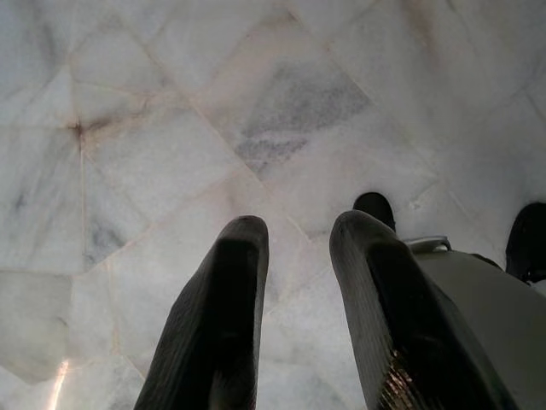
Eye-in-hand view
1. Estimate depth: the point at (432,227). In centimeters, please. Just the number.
62.6
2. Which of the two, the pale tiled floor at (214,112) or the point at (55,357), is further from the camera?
point at (55,357)
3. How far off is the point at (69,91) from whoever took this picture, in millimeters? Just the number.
748
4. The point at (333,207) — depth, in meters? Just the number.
0.654
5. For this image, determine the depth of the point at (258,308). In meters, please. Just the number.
0.075
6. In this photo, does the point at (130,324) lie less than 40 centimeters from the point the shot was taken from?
Nope.
